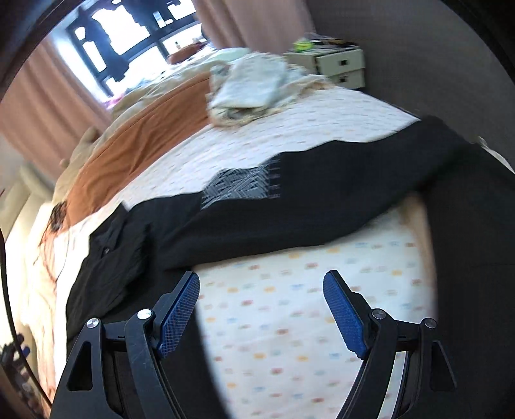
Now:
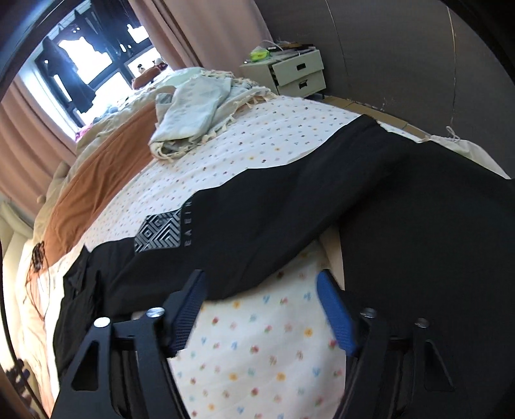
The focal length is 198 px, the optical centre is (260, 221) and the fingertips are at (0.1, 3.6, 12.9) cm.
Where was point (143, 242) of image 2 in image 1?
[215, 194]
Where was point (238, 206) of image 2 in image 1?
[330, 168]
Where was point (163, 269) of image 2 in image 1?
[248, 218]
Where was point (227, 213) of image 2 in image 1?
[318, 172]
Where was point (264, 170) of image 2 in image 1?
[349, 143]
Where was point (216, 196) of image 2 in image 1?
[304, 158]
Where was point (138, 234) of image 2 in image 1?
[208, 187]
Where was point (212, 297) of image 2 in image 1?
[306, 244]
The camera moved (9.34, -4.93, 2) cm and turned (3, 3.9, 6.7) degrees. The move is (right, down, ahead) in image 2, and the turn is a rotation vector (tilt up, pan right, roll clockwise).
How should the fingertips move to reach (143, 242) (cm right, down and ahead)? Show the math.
Match in image 1: (215, 194)
Lens distortion: too large to triangulate
Estimated depth ≈ 26.4 cm
Right of the camera ≈ -17.8 cm
Down from the camera ≈ 3.1 cm
From the fingertips = (right, down, depth) - fingertips = (-17.8, 3.1, 26.4) - (0.1, 3.6, 12.9) = (-17.9, -0.5, 13.5) cm
Between the fingers? no
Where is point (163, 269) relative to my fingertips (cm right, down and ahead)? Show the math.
Match in image 1: (248, 218)
Lens distortion: too large to triangulate
Estimated depth ≈ 22.8 cm
Right of the camera ≈ -12.4 cm
Down from the camera ≈ 6.1 cm
From the fingertips = (right, down, depth) - fingertips = (-12.4, 6.1, 22.8) - (0.1, 3.6, 12.9) = (-12.5, 2.5, 9.9) cm
Between the fingers? no
